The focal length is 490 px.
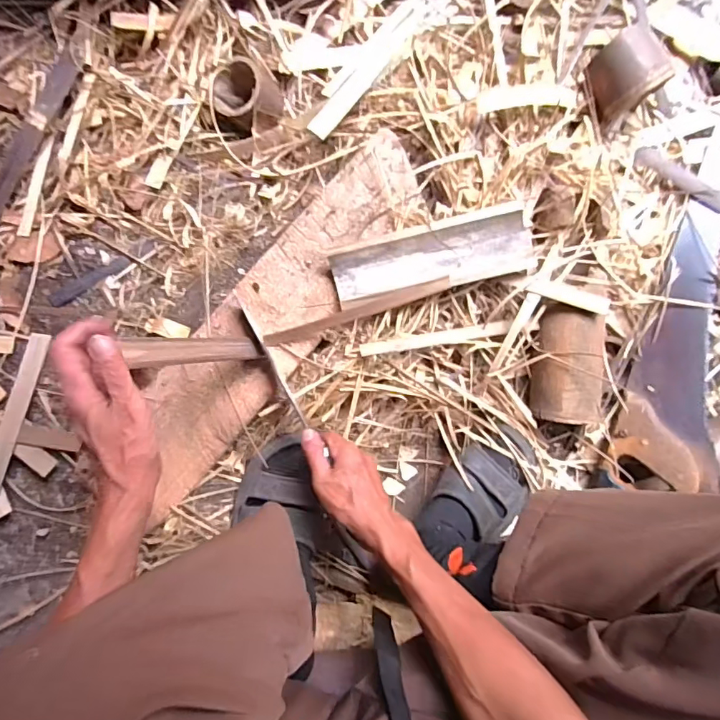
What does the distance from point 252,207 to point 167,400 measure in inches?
10.36

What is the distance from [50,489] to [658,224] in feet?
2.766

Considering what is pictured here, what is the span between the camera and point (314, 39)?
0.647 metres

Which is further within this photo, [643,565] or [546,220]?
[546,220]

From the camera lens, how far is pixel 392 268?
1.911 ft

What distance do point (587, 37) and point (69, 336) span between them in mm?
707

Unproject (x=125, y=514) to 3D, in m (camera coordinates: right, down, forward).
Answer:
(-0.174, 0.115, 0.367)

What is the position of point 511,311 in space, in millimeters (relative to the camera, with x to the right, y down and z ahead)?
(186, -59, 607)

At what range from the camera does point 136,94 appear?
0.638 meters

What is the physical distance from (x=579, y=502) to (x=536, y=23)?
587 mm

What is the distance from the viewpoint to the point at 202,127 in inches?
24.80

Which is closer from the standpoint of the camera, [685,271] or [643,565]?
[643,565]

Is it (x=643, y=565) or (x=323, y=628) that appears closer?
(x=643, y=565)

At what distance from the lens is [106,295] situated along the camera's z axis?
627 millimetres

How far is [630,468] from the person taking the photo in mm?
662

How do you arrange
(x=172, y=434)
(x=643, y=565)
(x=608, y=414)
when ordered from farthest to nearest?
1. (x=608, y=414)
2. (x=172, y=434)
3. (x=643, y=565)

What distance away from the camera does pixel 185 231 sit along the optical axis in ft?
2.036

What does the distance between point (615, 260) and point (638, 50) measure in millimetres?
242

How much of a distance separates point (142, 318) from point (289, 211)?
0.760 ft

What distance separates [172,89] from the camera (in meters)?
0.625

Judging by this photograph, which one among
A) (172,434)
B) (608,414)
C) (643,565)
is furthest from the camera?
(608,414)

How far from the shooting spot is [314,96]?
0.636 m

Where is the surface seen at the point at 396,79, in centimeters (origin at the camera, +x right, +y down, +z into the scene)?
(4.8, -37.0, 65.2)
